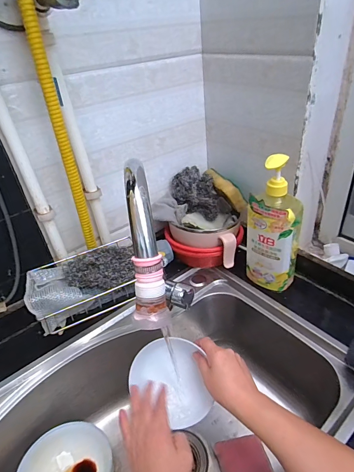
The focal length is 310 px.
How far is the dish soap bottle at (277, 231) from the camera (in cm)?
57.6
